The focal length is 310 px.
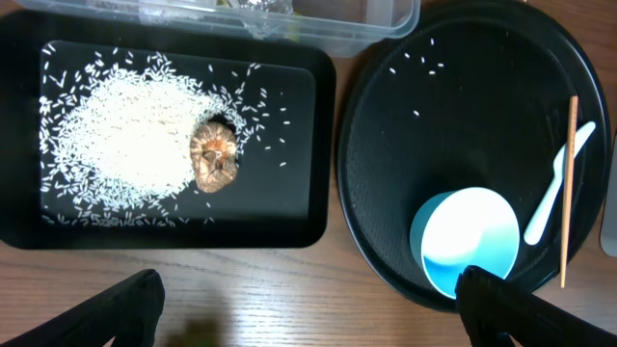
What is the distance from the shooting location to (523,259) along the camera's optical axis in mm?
394

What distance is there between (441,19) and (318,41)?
0.163 meters

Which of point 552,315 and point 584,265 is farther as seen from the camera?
point 584,265

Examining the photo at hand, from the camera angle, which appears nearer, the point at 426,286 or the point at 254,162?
the point at 254,162

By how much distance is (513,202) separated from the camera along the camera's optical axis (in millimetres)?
387

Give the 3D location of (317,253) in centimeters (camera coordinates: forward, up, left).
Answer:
(34.2, -8.7, -0.8)

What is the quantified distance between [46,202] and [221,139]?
0.167 meters

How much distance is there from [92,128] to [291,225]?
0.208 m

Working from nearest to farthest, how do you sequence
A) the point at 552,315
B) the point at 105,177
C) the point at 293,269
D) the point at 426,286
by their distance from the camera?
the point at 552,315 → the point at 105,177 → the point at 293,269 → the point at 426,286

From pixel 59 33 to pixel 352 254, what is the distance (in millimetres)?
347

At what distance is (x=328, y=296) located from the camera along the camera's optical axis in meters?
0.348

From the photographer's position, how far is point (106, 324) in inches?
2.75

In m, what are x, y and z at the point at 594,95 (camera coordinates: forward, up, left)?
(0.389, 0.098, -0.356)

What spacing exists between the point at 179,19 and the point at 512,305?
26.4 centimetres

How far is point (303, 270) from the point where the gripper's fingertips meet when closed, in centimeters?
25.5

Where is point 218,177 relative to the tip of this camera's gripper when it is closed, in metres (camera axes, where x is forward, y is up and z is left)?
(0.191, 0.030, 0.084)

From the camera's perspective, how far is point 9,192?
258 mm

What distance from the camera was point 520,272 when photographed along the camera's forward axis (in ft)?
1.293

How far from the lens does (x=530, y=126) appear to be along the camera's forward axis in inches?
15.12

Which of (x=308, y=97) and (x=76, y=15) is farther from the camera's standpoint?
(x=308, y=97)

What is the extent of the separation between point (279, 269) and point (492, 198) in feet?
0.791

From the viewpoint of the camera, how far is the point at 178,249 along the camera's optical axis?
28.4cm

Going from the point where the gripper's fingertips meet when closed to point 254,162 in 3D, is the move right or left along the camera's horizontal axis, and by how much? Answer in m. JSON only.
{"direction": "left", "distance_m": 0.056}

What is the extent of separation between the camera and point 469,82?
1.187 ft

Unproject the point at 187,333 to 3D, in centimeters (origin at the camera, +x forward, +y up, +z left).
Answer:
(31.8, -16.3, 12.6)

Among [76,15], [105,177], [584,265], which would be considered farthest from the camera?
[584,265]

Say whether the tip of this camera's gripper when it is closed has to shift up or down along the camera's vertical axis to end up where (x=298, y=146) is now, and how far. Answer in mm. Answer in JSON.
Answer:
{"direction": "up", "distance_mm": 62}
